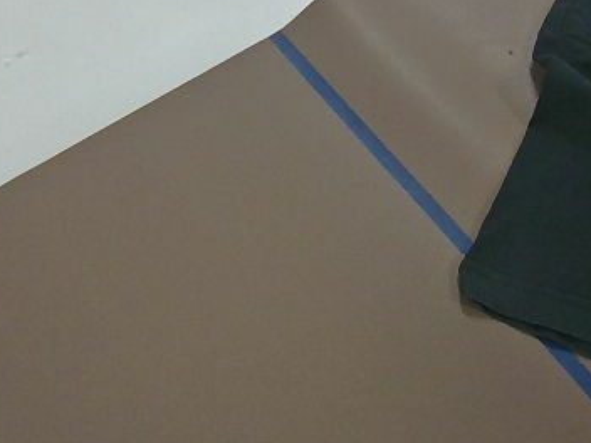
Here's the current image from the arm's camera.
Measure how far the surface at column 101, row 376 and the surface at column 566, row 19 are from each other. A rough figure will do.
around 375 mm
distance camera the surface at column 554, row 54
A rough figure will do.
around 506 mm
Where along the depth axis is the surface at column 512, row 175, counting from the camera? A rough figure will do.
around 476 mm
